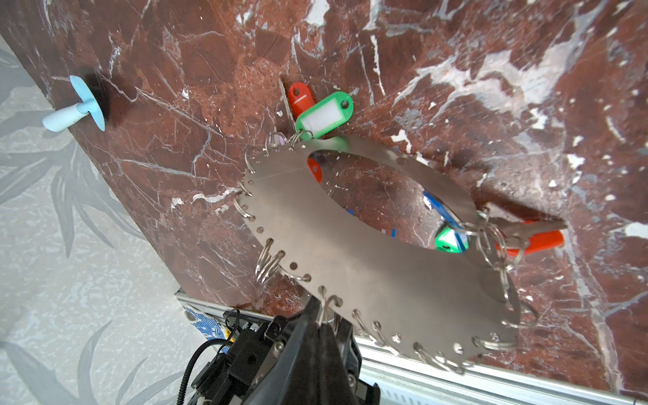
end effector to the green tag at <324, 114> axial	11.8 centimeters.
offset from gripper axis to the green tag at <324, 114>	Right by 0.9 centimeters; up by 6.7 centimeters.
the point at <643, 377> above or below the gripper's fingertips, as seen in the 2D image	Below.
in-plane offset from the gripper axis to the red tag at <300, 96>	Left by 0.9 centimeters; up by 7.7 centimeters.
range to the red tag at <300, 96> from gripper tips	16.0 centimeters.
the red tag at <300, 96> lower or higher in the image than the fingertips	Higher.
